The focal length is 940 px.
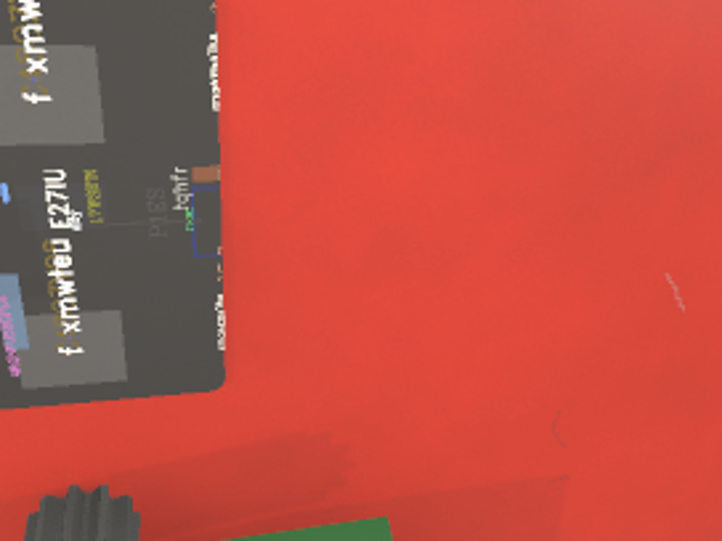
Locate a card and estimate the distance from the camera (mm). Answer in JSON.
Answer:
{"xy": [49, 181], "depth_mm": 166}

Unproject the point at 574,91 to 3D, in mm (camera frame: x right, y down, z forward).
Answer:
(41, -34, 173)

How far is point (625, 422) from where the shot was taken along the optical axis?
0.230m

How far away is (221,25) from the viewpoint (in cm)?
15.5

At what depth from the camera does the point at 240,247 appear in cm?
18.1

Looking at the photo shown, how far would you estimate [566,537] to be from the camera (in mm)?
252

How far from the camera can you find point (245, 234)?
18.0 centimetres

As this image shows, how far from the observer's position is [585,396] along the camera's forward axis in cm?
22.2

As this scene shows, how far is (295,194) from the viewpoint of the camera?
177 millimetres

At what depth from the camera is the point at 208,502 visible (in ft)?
0.721
